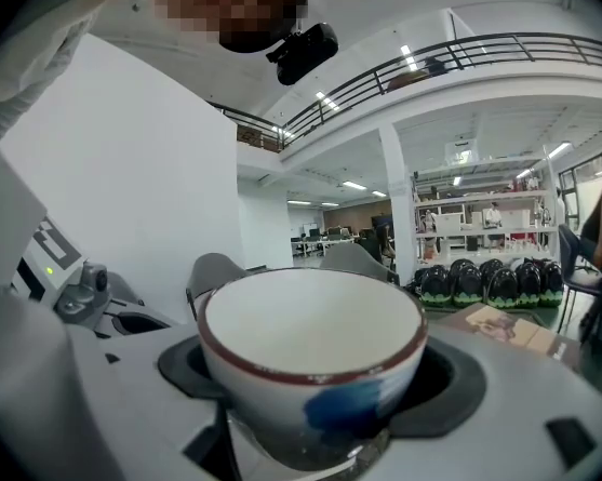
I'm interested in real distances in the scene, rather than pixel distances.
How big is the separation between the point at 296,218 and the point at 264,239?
6.135 feet

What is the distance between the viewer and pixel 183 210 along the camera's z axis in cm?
101.1

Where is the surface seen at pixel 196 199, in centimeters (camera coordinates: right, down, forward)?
(-78.2, -30.2, 108.9)

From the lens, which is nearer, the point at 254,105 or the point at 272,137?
the point at 272,137

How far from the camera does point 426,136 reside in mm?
2367

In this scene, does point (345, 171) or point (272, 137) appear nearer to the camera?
point (272, 137)

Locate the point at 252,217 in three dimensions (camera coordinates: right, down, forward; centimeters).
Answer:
(-145.0, -67.3, 474.0)

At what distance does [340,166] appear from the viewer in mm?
4160

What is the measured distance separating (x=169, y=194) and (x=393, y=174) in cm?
250.8

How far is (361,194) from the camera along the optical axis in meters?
6.41

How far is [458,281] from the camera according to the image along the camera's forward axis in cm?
120.0

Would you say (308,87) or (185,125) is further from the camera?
(308,87)

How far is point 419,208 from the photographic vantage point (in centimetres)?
192.7

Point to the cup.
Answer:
(313, 347)

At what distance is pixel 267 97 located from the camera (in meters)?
4.11

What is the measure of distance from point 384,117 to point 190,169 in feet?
8.37

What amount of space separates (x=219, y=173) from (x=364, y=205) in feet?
22.50

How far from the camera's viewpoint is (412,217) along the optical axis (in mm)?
1945
